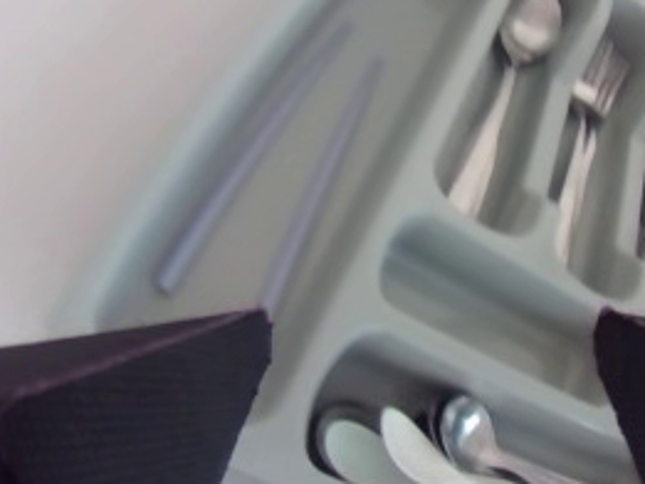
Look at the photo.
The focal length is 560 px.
The spot at (552, 371) — depth?
approx. 239 mm
At what distance from the camera does the spoon at (527, 23) appear?
approx. 317 mm
From the camera's point of view, is the spot at (198, 258) more than 94 mm away? (yes/no)
yes
Tell me which of the spot at (327, 292) and the spot at (253, 440) is more distant from the lens.
the spot at (327, 292)
Identify the one closer to the camera: the spot at (166, 319) or the spot at (290, 117).
the spot at (166, 319)
Looking at this photo, what's the depth of the spot at (65, 6)?
approx. 250 mm
